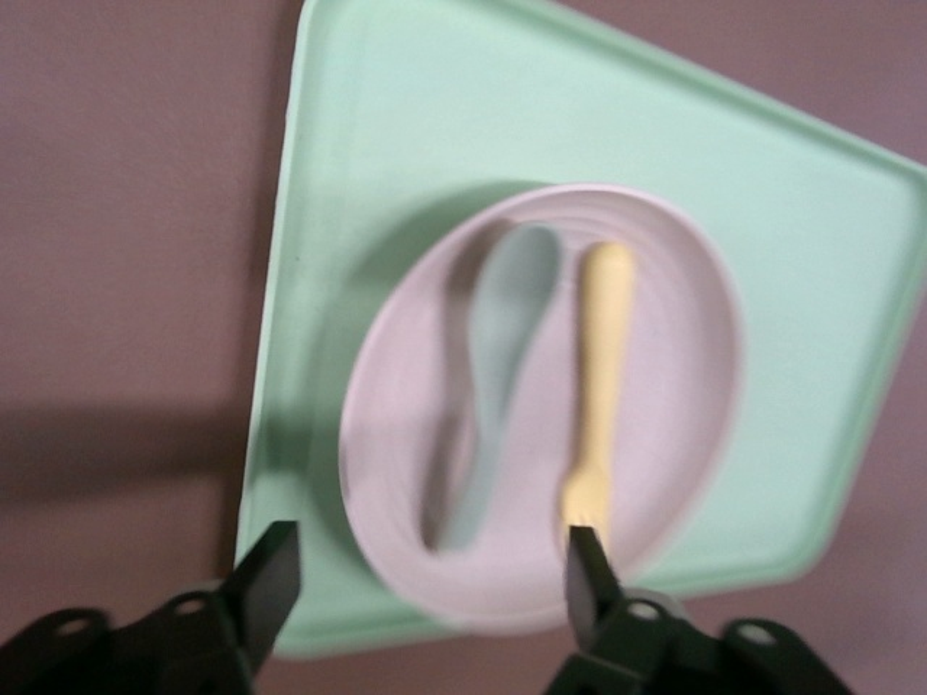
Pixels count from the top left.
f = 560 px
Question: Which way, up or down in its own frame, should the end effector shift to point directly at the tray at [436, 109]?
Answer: Up

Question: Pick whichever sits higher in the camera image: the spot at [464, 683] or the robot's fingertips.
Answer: The robot's fingertips

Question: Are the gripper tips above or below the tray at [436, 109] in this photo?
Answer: Below

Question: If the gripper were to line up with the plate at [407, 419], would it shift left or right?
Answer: Left

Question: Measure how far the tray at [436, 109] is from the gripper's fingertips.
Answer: 15.8 centimetres

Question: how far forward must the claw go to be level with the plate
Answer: 5.8 centimetres

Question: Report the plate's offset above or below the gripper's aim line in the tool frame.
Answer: Up: 3.2 centimetres

